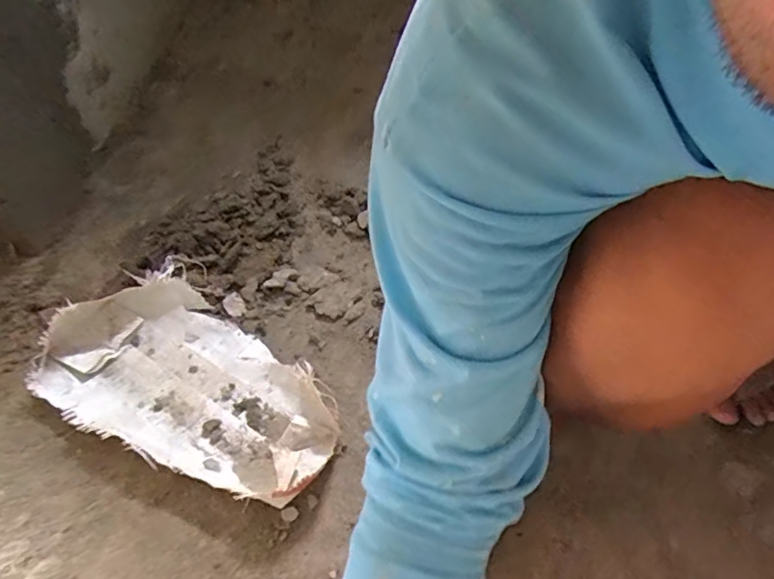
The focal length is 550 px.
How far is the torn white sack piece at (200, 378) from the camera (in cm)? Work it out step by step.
Endpoints: (54, 314), (333, 454)
Physical size ≈ 38.1 cm
Size in the image = √((333 − 54)² + (454 − 314)²) = 312 px
Distance from the camera = focal length × physical size ÷ size in the image = 550 × 38.1 ÷ 312 = 67.2 cm
